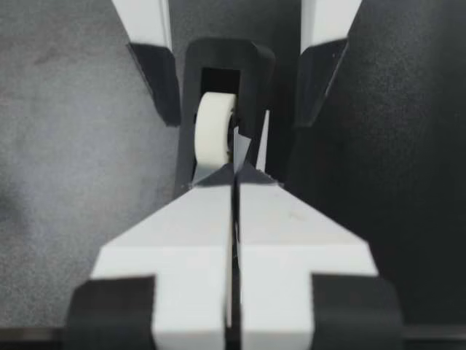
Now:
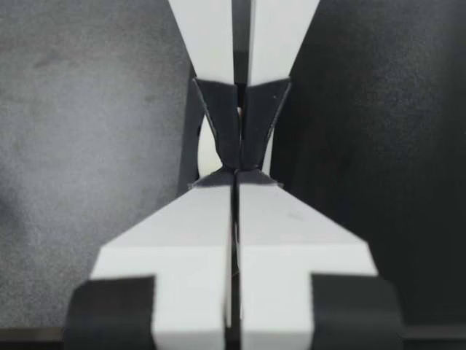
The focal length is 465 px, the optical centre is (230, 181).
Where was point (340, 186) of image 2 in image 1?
[335, 170]
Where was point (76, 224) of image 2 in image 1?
[77, 215]
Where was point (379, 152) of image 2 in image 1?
[372, 135]
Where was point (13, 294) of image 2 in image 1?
[16, 286]
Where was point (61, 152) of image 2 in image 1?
[61, 146]
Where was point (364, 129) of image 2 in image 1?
[357, 114]
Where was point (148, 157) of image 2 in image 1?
[146, 148]
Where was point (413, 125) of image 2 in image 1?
[405, 108]
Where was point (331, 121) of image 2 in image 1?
[325, 107]
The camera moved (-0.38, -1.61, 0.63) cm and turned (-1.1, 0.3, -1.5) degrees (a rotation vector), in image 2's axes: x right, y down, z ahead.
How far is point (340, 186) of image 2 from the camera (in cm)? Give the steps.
In image 1: (335, 170)
Lens distortion: small
With the camera's turn undone = (335, 170) rotated by (1.1, -0.3, 1.5) degrees = (333, 164)
Disparity in y = 164 - 186 = -22 px
Pixels from centre = 164 - 181 = -17 px
Depth = (focal length · move down - pixels from centre · move ahead) / disparity = (465 · (-1.61) - (-17) · 0.63) / (-22) = (-748.65 - (-10.71)) / (-22) = -737.94 / (-22) = 33.5 cm
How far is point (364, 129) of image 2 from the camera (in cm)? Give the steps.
In image 1: (357, 114)
Lens distortion: small
With the camera's turn undone = (357, 114) rotated by (1.1, -0.3, 1.5) degrees = (357, 108)
Disparity in y = 108 - 129 = -21 px
Pixels from centre = 108 - 181 = -73 px
Depth = (focal length · move down - pixels from centre · move ahead) / disparity = (465 · (-1.61) - (-73) · 0.63) / (-21) = (-748.65 - (-45.99)) / (-21) = -702.66 / (-21) = 33.5 cm
